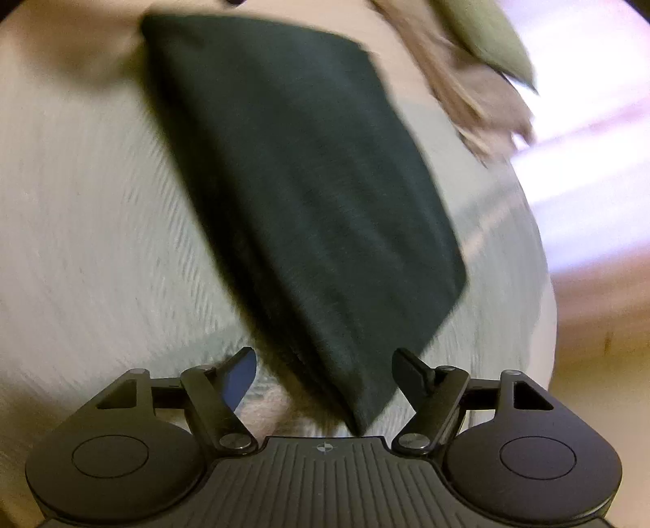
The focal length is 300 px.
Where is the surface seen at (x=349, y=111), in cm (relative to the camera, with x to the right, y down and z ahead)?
(2.9, -13.3, 21.2)

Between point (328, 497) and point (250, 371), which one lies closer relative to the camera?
point (328, 497)

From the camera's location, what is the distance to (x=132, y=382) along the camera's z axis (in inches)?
2.91

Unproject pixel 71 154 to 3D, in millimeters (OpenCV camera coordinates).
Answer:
(-116, -59, 98)

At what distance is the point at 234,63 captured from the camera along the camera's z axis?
0.490 feet

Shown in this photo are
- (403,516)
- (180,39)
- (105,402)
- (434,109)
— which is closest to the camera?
(403,516)

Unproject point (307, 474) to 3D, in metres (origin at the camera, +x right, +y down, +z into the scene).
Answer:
(-0.001, 0.036, 0.047)

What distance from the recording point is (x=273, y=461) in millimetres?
50

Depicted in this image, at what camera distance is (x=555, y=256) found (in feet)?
4.232

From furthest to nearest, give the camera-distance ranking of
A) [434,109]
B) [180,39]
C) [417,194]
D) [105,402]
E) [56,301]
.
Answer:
[434,109], [417,194], [180,39], [56,301], [105,402]

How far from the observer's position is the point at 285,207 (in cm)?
15.6

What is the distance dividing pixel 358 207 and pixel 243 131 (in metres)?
0.089

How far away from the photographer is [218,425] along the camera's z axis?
6.2cm

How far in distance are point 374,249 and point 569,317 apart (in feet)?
6.272

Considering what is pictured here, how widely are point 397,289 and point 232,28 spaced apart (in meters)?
0.227

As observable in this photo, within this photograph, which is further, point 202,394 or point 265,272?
point 265,272

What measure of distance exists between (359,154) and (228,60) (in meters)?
0.115

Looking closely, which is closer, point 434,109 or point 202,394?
point 202,394

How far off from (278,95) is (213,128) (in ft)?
0.191

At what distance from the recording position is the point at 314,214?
16.8cm

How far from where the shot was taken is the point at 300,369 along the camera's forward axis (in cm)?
15.9

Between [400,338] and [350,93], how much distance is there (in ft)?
0.667

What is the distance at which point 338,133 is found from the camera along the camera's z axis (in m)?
0.197
